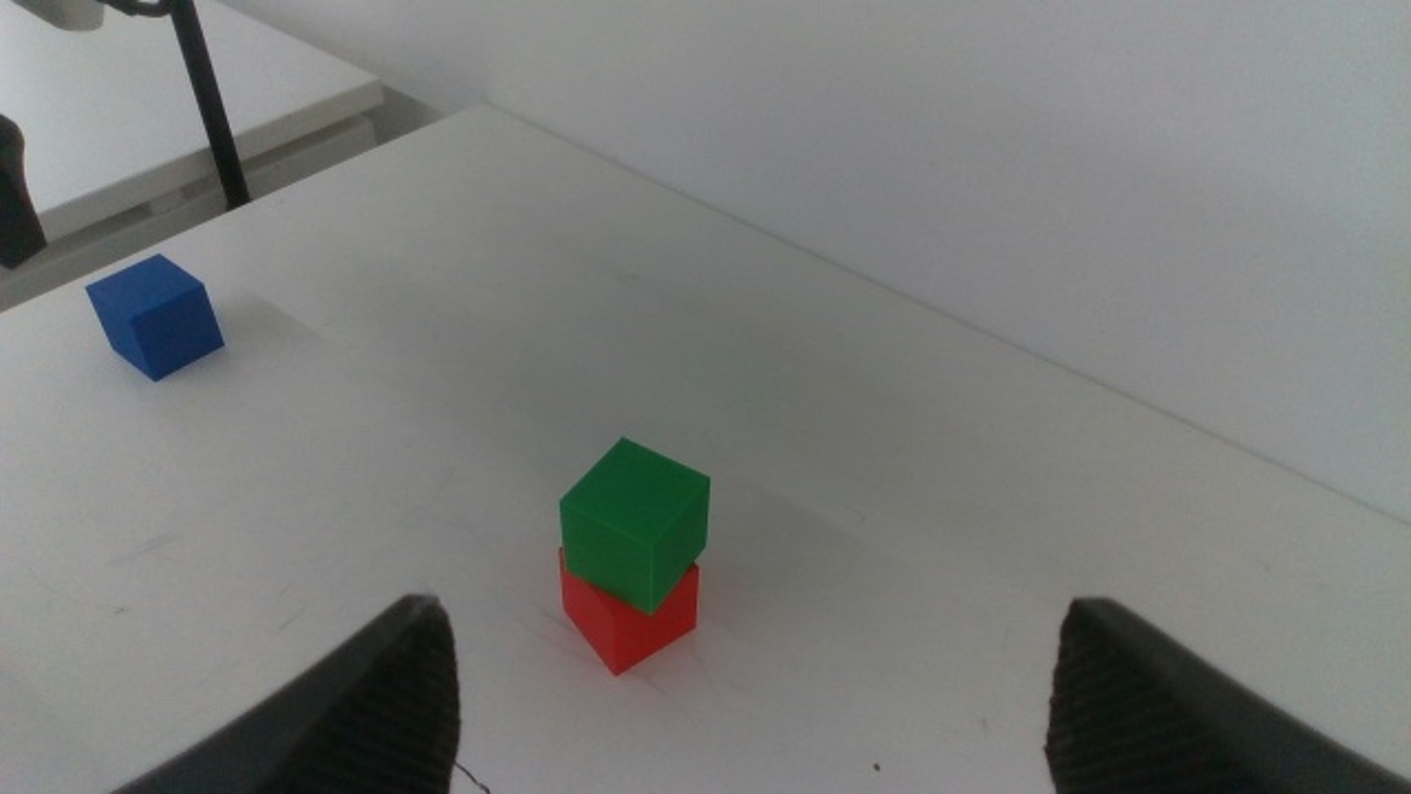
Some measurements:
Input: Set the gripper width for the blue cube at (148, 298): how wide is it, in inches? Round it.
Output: 3 inches
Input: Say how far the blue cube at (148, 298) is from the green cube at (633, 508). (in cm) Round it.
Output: 37 centimeters
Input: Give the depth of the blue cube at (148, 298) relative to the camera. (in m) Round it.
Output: 0.62 meters
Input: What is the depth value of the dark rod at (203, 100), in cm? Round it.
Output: 78 centimeters
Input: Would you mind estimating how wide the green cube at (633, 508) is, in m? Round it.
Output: 0.07 meters
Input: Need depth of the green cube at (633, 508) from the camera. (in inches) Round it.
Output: 18 inches
